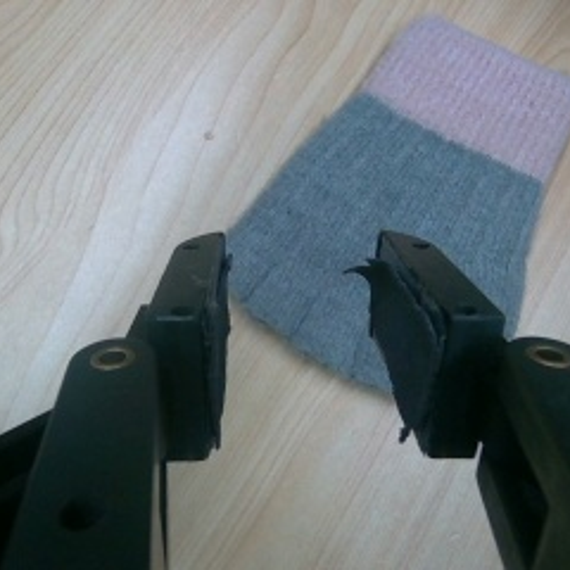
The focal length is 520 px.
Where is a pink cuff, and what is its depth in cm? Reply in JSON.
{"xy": [497, 103], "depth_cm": 22.3}
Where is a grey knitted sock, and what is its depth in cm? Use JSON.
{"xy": [428, 160], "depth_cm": 21.4}
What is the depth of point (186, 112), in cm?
22.4
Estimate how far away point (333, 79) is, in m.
0.230
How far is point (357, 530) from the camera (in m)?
0.181
